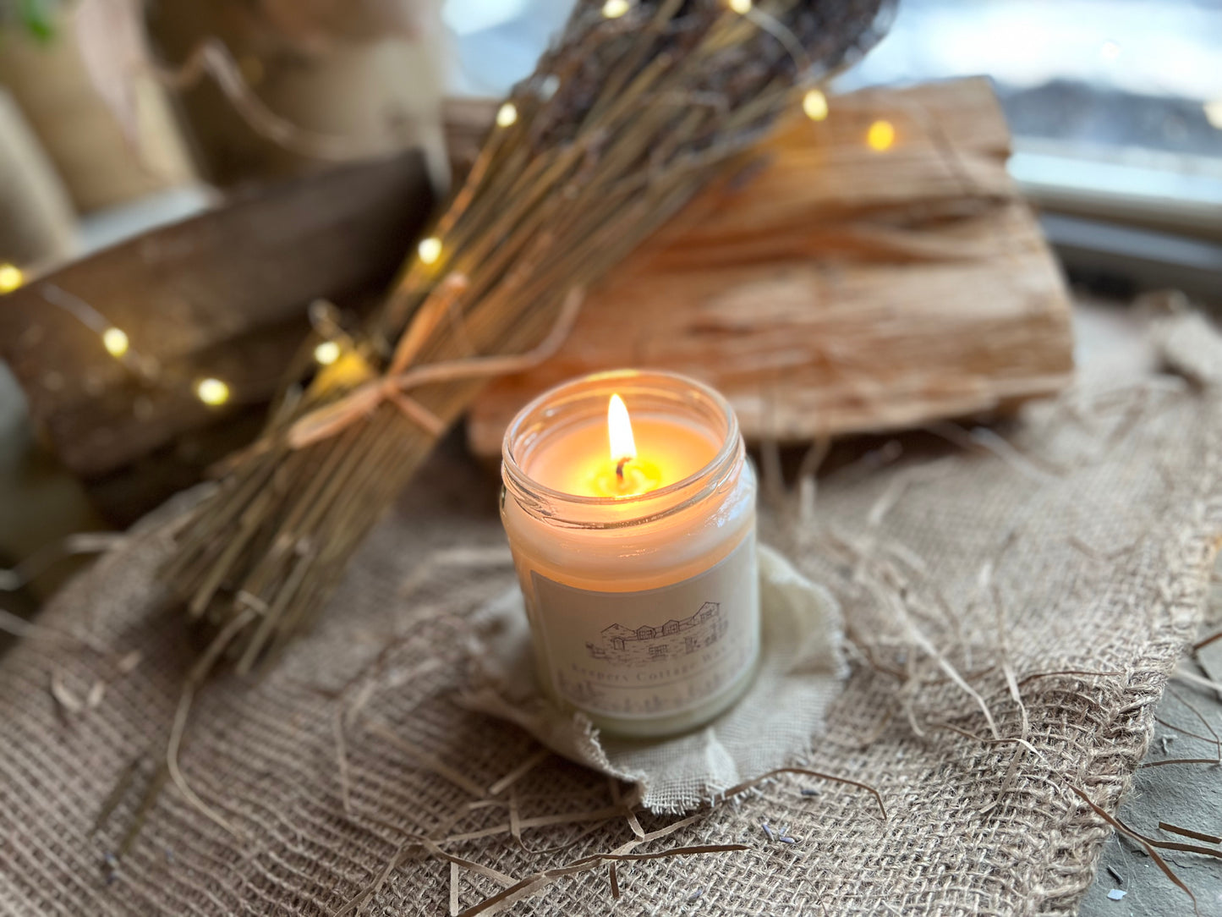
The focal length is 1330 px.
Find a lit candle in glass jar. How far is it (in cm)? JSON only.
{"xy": [636, 549], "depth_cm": 33.2}
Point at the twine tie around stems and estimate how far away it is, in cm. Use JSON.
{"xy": [427, 373], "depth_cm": 42.5}
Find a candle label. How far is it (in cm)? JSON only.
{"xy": [653, 639], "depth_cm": 34.4}
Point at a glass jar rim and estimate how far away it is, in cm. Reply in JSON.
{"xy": [604, 389], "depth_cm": 37.7}
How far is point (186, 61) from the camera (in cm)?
55.0
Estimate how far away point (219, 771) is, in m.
0.390
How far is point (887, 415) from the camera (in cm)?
46.7
